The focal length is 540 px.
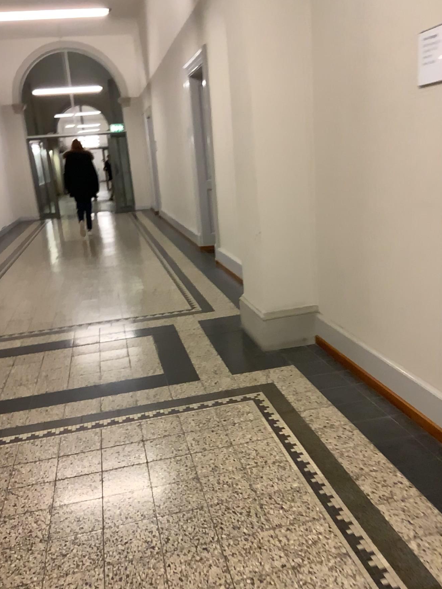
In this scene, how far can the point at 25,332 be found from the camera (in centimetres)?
431

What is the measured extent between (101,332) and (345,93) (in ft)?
8.19

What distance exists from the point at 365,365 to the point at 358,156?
116 cm

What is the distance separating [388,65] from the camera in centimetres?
247

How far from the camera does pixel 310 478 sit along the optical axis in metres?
2.19

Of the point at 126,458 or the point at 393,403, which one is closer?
the point at 126,458

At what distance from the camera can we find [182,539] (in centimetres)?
192

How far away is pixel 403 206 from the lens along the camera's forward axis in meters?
2.50

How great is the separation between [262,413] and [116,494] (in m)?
0.90

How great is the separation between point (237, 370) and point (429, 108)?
1.85m

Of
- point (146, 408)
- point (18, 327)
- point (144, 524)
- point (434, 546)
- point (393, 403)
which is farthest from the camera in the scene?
point (18, 327)

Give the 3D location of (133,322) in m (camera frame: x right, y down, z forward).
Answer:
(-0.71, 0.23, 4.38)

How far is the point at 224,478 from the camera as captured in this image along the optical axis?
2.26 m

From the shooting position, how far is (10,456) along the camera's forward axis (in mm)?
2591

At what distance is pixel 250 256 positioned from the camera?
358cm

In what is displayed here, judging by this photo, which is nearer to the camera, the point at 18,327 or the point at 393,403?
the point at 393,403

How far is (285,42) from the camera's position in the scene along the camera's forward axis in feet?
10.6

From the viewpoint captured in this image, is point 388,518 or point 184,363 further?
point 184,363

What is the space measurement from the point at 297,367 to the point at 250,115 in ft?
5.28

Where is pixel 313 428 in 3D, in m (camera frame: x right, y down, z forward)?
(0.44, 0.65, 2.60)

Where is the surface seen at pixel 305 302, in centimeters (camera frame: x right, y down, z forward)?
(59, 6, 375)

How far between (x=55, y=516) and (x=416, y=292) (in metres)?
1.83

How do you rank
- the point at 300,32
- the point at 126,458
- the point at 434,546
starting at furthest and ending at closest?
the point at 300,32 > the point at 126,458 > the point at 434,546
